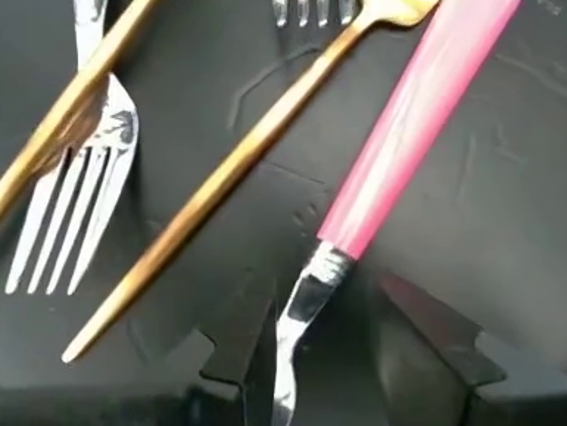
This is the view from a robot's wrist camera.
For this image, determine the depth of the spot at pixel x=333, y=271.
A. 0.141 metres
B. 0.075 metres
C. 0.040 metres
A
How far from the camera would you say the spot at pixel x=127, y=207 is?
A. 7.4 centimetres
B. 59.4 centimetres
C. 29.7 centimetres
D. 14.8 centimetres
D
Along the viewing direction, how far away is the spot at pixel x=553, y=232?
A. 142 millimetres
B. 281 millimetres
A
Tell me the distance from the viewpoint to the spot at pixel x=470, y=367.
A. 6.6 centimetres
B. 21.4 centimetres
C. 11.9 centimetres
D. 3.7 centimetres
A
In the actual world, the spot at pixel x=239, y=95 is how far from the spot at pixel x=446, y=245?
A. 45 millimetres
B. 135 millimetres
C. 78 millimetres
C
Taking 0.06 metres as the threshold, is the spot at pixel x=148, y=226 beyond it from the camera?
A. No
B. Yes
B
